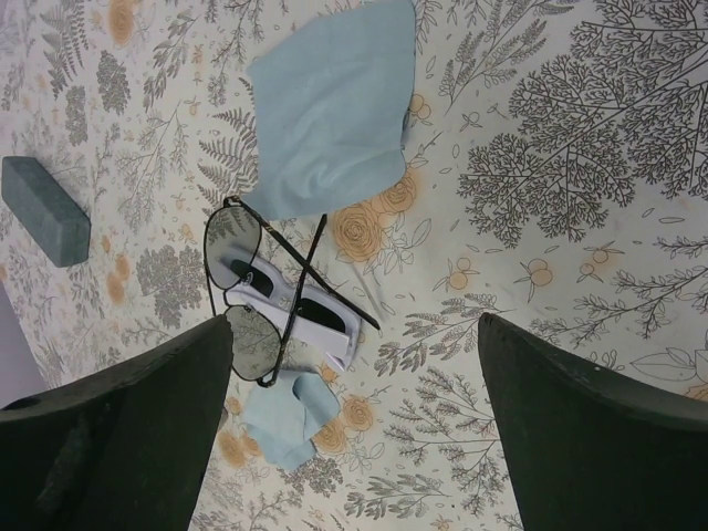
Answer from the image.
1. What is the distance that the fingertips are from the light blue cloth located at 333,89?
0.189 meters
